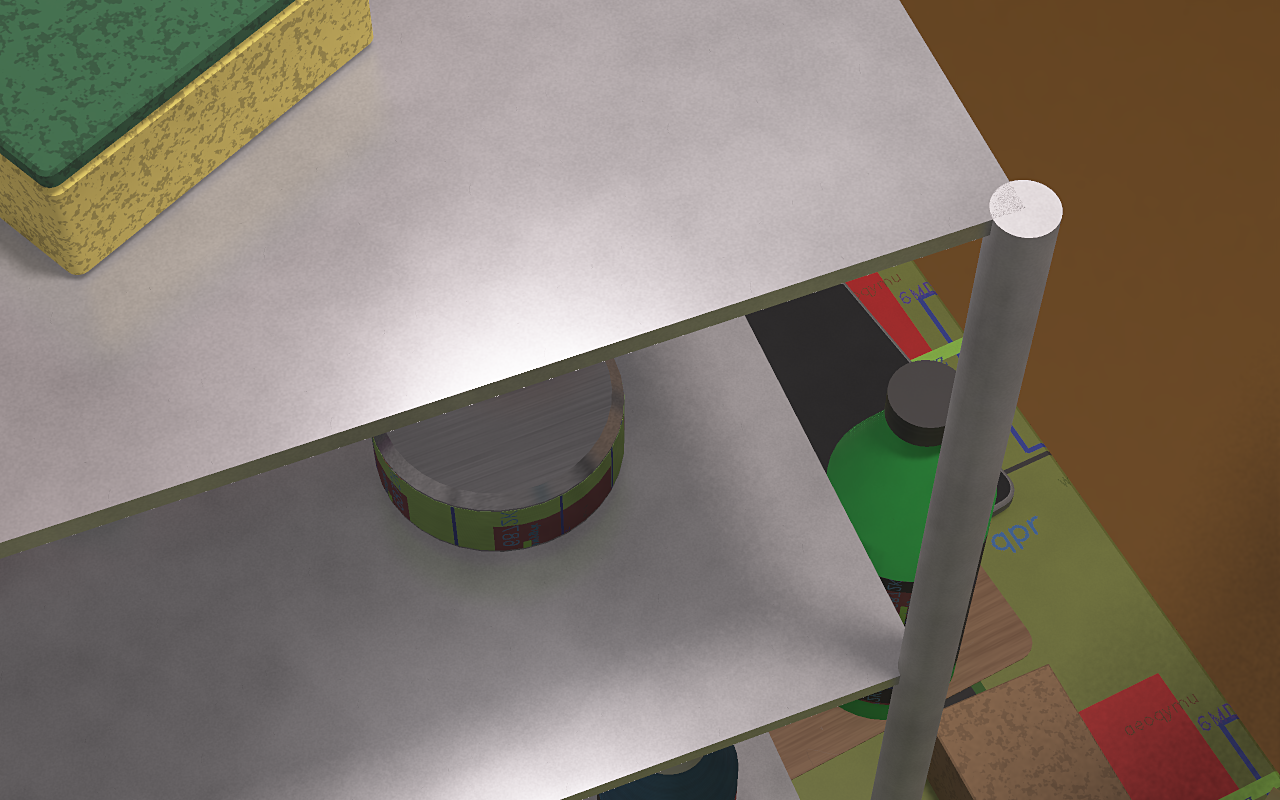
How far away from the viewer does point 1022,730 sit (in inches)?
39.93

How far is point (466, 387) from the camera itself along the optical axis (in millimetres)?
567

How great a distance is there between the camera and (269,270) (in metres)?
0.585

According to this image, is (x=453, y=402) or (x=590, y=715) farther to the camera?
(x=590, y=715)

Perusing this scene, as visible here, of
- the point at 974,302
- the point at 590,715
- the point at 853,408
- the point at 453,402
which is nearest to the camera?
the point at 453,402

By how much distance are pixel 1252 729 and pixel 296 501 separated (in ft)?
4.245

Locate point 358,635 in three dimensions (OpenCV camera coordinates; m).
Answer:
(-0.092, 0.077, 0.805)

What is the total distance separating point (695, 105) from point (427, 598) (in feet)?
0.842

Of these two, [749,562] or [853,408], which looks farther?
[853,408]

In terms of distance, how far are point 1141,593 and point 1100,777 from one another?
0.122 meters

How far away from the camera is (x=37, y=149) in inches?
21.80

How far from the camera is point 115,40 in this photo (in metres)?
0.571

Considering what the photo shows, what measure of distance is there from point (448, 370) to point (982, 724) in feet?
1.649

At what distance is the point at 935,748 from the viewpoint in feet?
3.352

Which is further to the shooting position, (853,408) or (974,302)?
(853,408)

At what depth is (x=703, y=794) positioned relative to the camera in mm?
933

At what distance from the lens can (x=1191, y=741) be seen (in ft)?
3.474

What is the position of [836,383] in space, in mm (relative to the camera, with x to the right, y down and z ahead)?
(91, -8, 1149)

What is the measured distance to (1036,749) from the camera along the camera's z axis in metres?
1.010

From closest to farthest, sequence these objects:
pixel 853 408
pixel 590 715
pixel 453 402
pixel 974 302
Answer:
pixel 453 402
pixel 974 302
pixel 590 715
pixel 853 408

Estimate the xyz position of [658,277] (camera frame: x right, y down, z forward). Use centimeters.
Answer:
(0.4, -2.9, 58.5)

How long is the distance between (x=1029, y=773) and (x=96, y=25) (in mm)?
568

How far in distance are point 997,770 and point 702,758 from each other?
145mm
